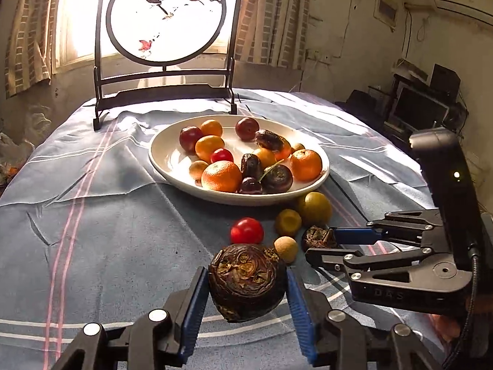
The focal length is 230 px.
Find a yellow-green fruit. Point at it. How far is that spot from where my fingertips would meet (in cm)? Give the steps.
Where the fingertips would meet: pixel (246, 276), depth ≈ 13.1 cm
Yellow-green fruit: pixel (288, 222), depth ≈ 21.9 cm
Ahead = object depth - fingertip depth = 21.9 - 13.1 = 8.8 cm
Right of the fingertips ≈ 4.2 cm
Down from the fingertips ≈ -3.0 cm
Straight-line distance = sqrt(ahead^2 + right^2 + down^2) = sqrt(8.8^2 + 4.2^2 + (-3.0)^2) = 10.2 cm
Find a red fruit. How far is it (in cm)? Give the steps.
Pixel: (247, 230)
Edges: (231, 230), (263, 230)
Size in pixels = 263 - 231 = 32 px
Actual size ≈ 2.9 cm
Depth = focal length * actual size / size in pixels = 230 * 2.9 / 32 = 20.8 cm
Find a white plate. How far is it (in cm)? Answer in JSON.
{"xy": [170, 161], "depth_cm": 29.6}
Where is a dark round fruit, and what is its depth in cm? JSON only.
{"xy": [247, 126], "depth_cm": 36.2}
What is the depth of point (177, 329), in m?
0.071
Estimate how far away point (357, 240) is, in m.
0.203
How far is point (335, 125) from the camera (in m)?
0.586
